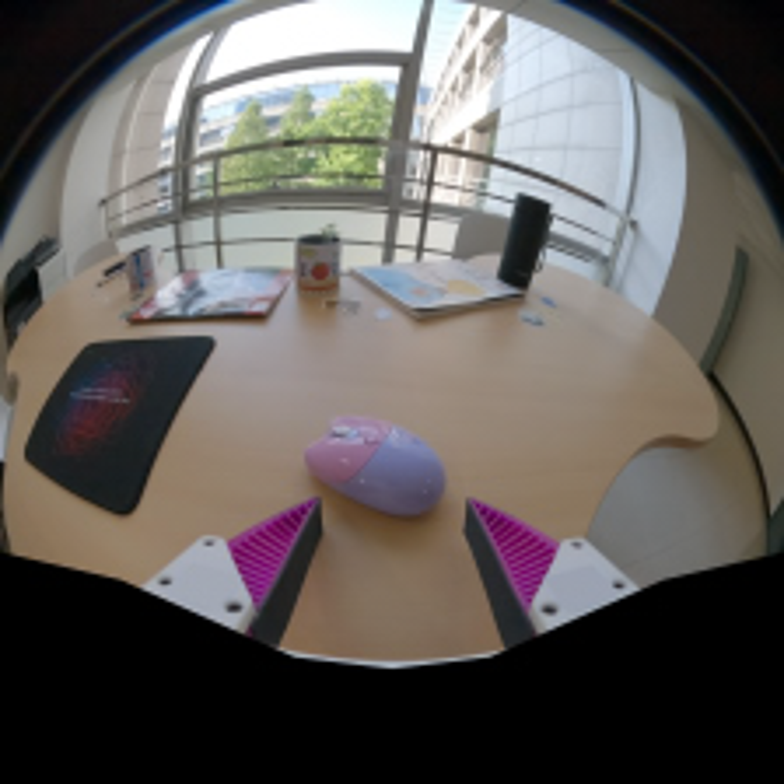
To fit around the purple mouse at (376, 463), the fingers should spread 5.4 centimetres.
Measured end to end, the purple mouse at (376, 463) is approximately 8.6 centimetres.
